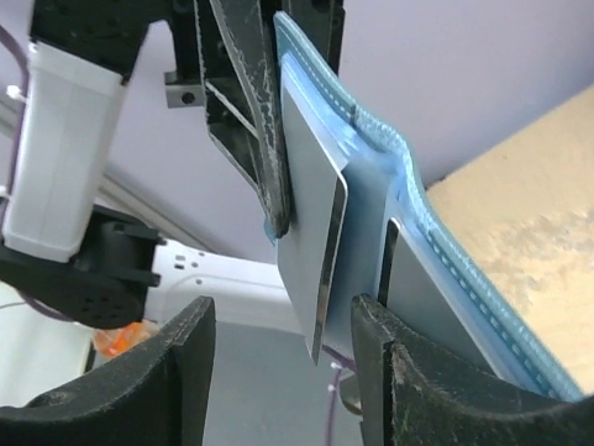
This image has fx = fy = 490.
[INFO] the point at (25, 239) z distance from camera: 0.36 m
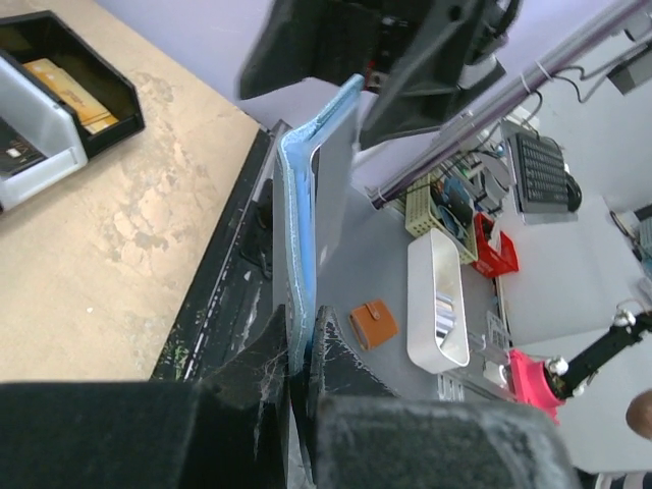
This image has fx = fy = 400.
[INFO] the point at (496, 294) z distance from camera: 3.27 m
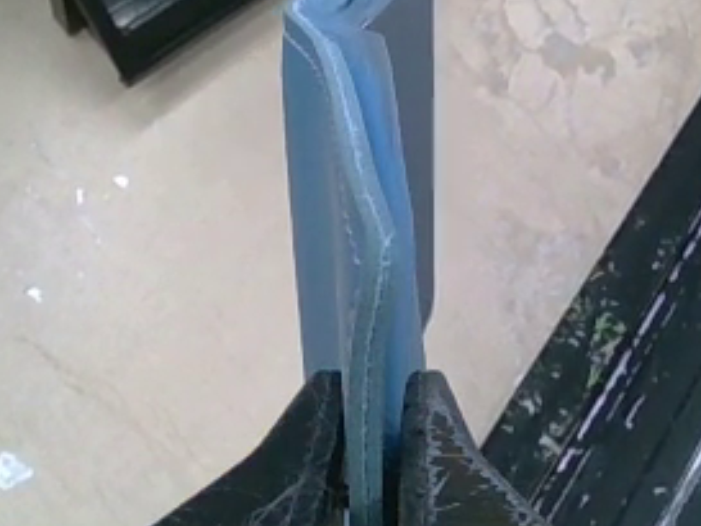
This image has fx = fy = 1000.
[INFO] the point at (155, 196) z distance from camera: 0.53 m
